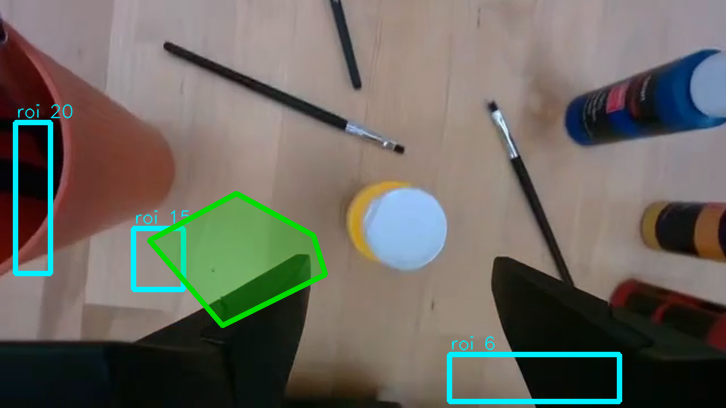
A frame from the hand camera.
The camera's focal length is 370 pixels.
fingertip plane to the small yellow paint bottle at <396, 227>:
1.2 centimetres
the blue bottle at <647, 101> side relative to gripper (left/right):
Right
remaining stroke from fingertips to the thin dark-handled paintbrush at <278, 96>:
11.5 centimetres
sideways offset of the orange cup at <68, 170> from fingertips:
8.9 centimetres left
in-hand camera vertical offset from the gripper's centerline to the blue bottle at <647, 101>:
4.4 centimetres up
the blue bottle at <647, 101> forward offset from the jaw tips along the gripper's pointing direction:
8.3 centimetres
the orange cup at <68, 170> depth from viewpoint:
9.7 centimetres
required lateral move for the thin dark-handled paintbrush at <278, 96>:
Left
